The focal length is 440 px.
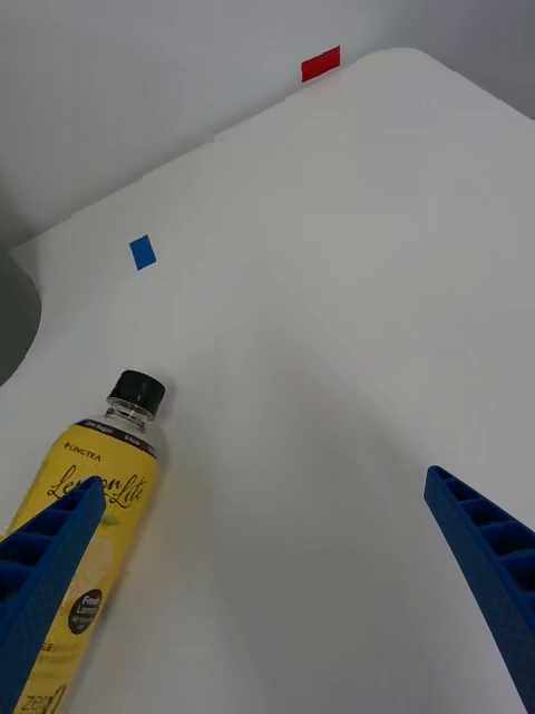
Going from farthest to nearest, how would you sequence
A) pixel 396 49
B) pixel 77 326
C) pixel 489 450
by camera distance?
pixel 396 49 → pixel 77 326 → pixel 489 450

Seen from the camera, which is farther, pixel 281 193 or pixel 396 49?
pixel 396 49

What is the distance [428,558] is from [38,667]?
0.198 m

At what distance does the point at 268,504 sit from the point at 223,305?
156 millimetres

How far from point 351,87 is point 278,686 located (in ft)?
1.615

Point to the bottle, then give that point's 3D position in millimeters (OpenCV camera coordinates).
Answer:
(120, 527), at (-77, 91, 238)

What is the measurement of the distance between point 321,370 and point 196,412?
0.090m

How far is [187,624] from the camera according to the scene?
0.789 ft

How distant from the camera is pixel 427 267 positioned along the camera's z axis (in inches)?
12.21

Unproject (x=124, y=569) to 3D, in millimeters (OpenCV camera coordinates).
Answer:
(-84, 127, 264)

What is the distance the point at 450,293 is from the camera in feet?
0.970

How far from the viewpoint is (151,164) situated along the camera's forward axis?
17.94 inches

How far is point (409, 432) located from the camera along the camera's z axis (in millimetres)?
259

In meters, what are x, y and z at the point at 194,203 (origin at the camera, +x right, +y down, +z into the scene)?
(-0.064, -0.146, 0.408)

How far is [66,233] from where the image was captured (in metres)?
0.436

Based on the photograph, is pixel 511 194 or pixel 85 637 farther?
pixel 511 194

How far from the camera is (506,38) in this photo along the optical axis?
478 mm

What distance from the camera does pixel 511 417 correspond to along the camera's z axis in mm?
248
